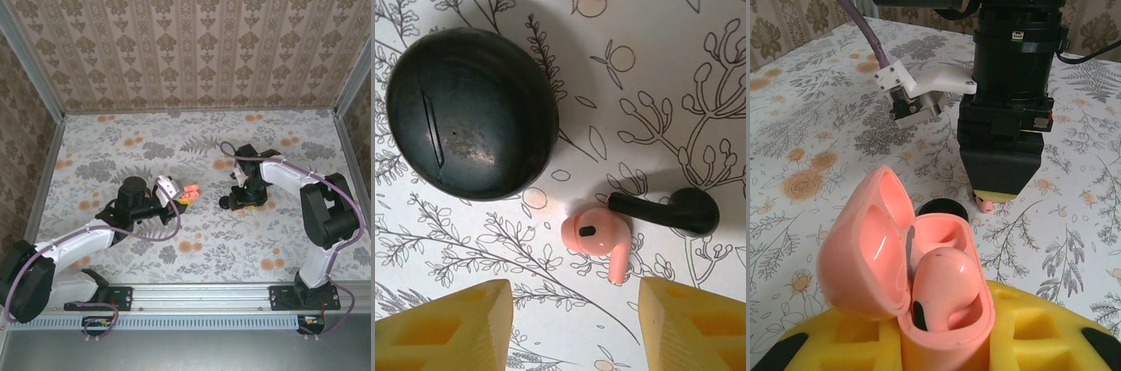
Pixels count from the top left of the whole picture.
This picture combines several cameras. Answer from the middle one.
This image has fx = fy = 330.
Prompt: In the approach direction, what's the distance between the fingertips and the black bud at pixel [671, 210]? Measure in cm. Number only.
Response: 1.3

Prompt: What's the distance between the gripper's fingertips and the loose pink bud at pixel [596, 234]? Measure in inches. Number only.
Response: 0.7

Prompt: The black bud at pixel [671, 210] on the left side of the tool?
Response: No.

